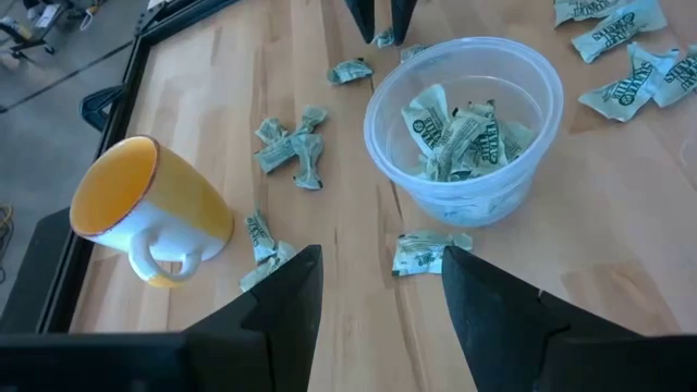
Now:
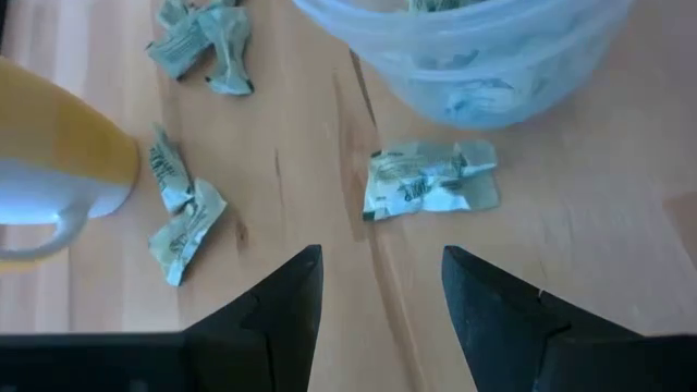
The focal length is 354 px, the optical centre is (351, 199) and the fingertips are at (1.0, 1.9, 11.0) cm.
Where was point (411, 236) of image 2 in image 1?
[421, 288]
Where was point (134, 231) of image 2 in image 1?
[226, 273]
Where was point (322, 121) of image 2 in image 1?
[367, 212]
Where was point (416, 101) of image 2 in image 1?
[428, 208]
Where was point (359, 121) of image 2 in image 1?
[392, 214]
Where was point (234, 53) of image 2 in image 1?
[312, 163]
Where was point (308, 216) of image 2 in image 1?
[355, 270]
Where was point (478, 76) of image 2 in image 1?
[462, 204]
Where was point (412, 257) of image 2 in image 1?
[421, 300]
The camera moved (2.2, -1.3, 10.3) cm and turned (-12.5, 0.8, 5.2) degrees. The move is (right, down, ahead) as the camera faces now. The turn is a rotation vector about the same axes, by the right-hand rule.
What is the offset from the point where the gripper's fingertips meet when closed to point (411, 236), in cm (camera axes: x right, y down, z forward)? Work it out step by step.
Same point in image 1: (421, 288)
Lens distortion: small
Without the rotation = (421, 288) rotated by (12.5, -0.8, -5.2) degrees = (418, 203)
Parallax in y = 203 - 236 = -33 px
Pixels from centre = 203 - 199 = 4 px
Depth = (focal length * move down - pixels from centre * move ahead) / parallax = (354 * (-1.3) - 4 * 10.3) / (-33) = (-460.2 - 41.2) / (-33) = -501.4 / (-33) = 15.2 cm
Right of the camera = (x - centre x) * depth / focal length = (411 - 351) * 15.2 / 354 = 2.6 cm
Down from the camera = (y - centre y) * depth / focal length = (236 - 199) * 15.2 / 354 = 1.6 cm
From the fingertips = (right, down, depth) - fingertips = (2.6, 1.6, 15.2) - (1.0, 1.9, 11.0) = (1.6, -0.3, 4.2) cm
Between the fingers? no
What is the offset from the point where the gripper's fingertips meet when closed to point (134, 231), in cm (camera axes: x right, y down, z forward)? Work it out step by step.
Same point in image 1: (226, 273)
Lens distortion: small
Without the rotation = (226, 273) rotated by (12.5, -0.8, -5.2) degrees = (227, 206)
Parallax in x = 227 - 134 = 93 px
Pixels from centre = 227 - 351 = -124 px
Depth = (focal length * move right - pixels from centre * move ahead) / parallax = (354 * 2.2 - (-124) * 10.3) / 93 = (778.8 - (-1277.2)) / 93 = 2056 / 93 = 22.1 cm
Right of the camera: about -13.7 cm
Down from the camera: about 2.0 cm
From the fingertips = (right, down, depth) - fingertips = (-13.7, 2.0, 22.1) - (1.0, 1.9, 11.0) = (-14.7, 0.1, 11.1) cm
Between the fingers? no
